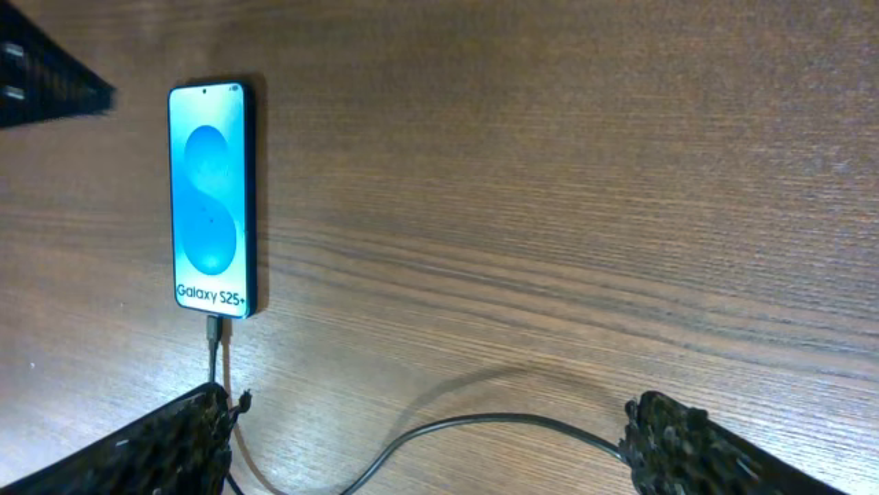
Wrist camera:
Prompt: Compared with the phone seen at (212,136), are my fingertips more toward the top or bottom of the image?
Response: bottom

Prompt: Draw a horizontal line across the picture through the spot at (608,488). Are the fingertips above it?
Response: yes

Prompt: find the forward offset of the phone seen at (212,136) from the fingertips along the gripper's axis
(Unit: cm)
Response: 23.1

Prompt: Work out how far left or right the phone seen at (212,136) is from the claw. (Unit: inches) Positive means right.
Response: -6.0

